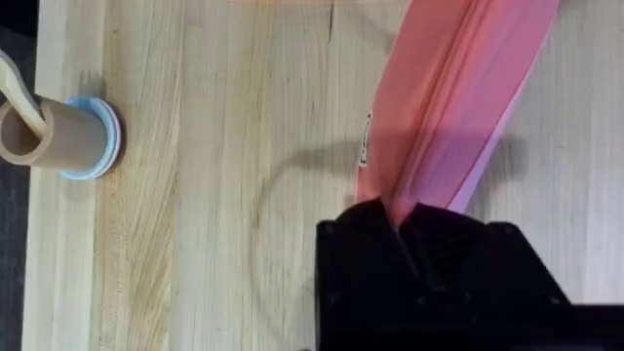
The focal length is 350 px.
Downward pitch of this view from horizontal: 75°
